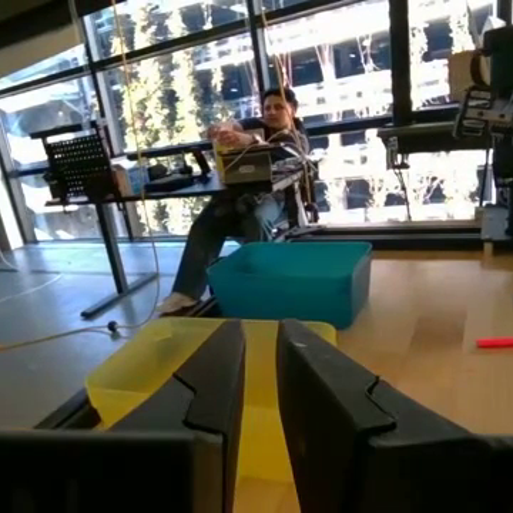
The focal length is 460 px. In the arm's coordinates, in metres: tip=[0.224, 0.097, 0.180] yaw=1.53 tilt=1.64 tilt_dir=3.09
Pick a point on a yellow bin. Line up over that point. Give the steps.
Yellow bin: pixel (150, 356)
Spot straight below the gripper: below the image
Offset right in the image ≈ -0.103 m
Offset up in the image ≈ 0.316 m
Image right, in the arm's axes = (cos(yaw), sin(yaw)) = (cos(1.53), sin(1.53)) = (0.041, 0.999)
Image up, in the arm's axes = (-sin(yaw), cos(yaw)) = (-0.999, 0.041)
Move = offset right * image right + offset up * image up = -0.103 * (0.041, 0.999) + 0.316 * (-0.999, 0.041) = (-0.320, -0.090) m
New position = tip + move = (0.224, 0.097) + (-0.320, -0.090) = (-0.096, 0.007) m
Distance to move = sqrt((-0.320)^2 + (-0.090)^2) = 0.332 m
Already lined up (within 0.02 m)? 0.332 >= 0.02, so no
